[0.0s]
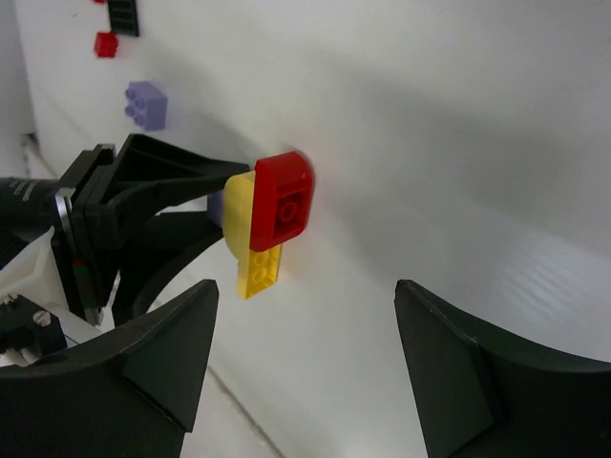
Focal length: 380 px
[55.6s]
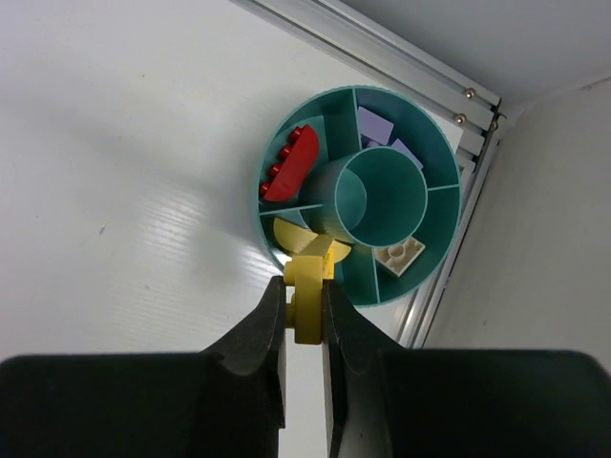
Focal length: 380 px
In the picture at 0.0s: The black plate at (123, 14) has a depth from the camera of 32 cm.
